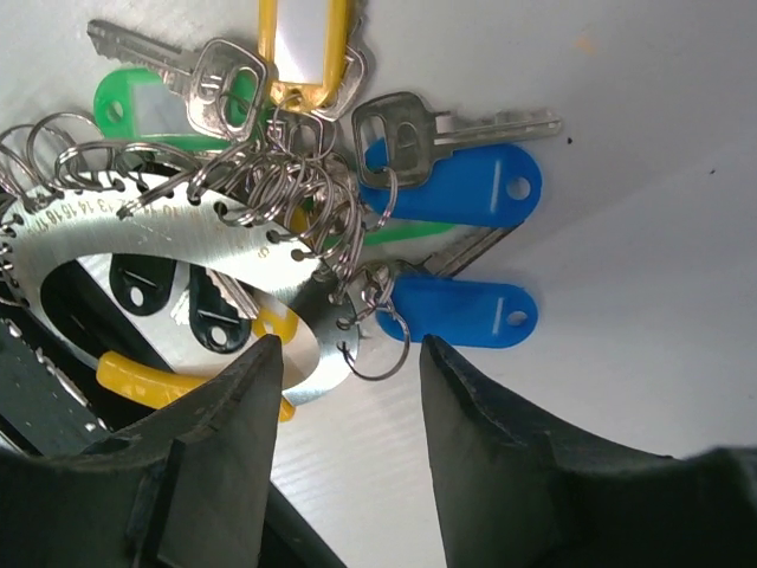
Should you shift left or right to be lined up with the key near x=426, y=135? right
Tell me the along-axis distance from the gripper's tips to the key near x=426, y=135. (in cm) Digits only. 3.2
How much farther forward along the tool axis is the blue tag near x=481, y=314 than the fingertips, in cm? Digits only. 0.7
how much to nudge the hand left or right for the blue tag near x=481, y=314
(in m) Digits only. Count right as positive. 0.039
